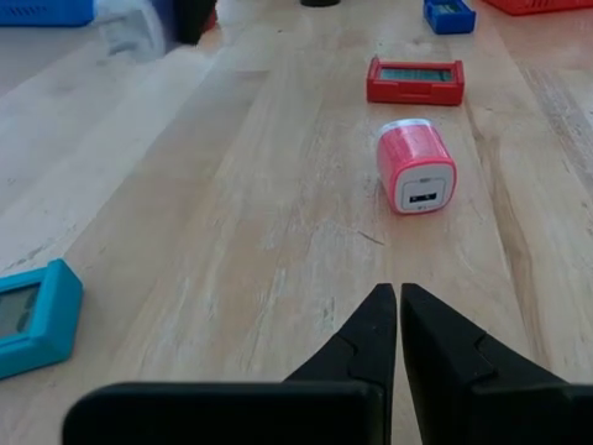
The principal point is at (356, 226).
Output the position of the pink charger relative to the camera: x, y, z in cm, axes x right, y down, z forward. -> (2.6, -2.4, 16.6)
